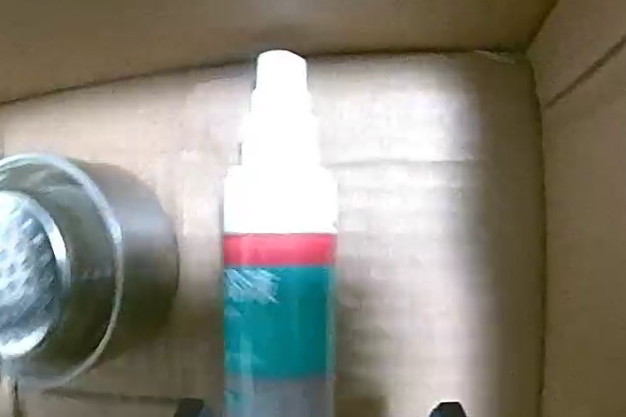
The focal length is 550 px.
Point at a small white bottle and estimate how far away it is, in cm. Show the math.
Position in the image: (281, 195)
Opposite edges: (224, 280), (333, 281)
Span in the image = sqrt((333 - 224)^2 + (281 - 280)^2) = 109 px
Real span ≈ 2.7 cm
Depth = focal length * real span / span in the image = 550 * 2.7 / 109 = 13.6 cm
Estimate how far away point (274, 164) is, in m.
0.131
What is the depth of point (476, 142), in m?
0.156
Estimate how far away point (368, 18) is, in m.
0.143
